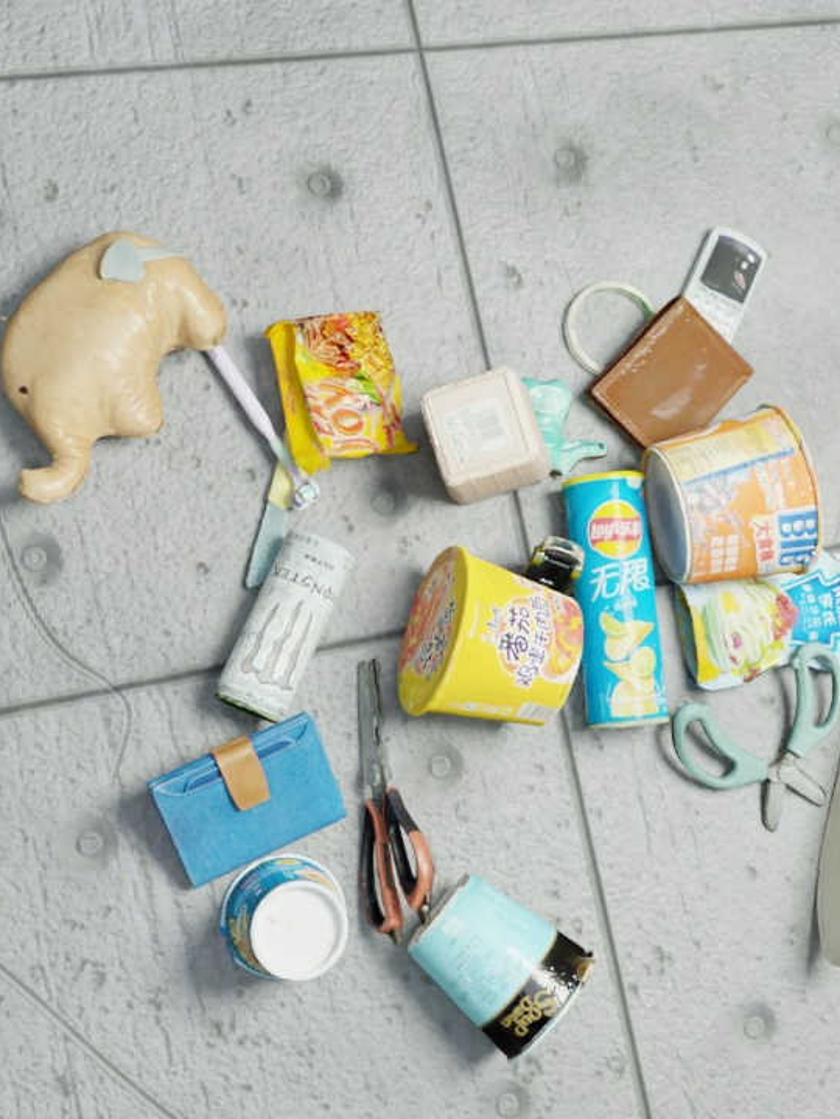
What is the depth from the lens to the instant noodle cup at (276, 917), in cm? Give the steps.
Edge pixels: (220, 920), (350, 921)
Real size across the line of sight ≈ 9.7 cm
Size in pixels = √((350 − 220)² + (921 − 920)²) = 130 px
Focal length ≈ 1430 px
Distance = focal length × real size / size in pixels = 1430 × 9.7 / 130 = 106.7 cm
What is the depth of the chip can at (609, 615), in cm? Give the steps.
Edge pixels: (602, 472), (628, 726)
Real size across the line of sight ≈ 21.4 cm
Size in pixels = √((628 − 602)² + (726 − 472)²) = 255 px
Distance = focal length × real size / size in pixels = 1430 × 21.4 / 255 = 120.0 cm
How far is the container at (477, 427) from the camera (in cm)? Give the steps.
Edge pixels: (467, 377), (506, 493)
Real size across the line of sight ≈ 9.8 cm
Size in pixels = √((506 − 467)² + (493 − 377)²) = 122 px
Distance = focal length × real size / size in pixels = 1430 × 9.8 / 122 = 114.9 cm
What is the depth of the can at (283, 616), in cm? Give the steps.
Edge pixels: (321, 536), (248, 712)
Real size across the line of sight ≈ 15.0 cm
Size in pixels = √((321 − 248)² + (712 − 536)²) = 191 px
Distance = focal length × real size / size in pixels = 1430 × 15.0 / 191 = 112.3 cm
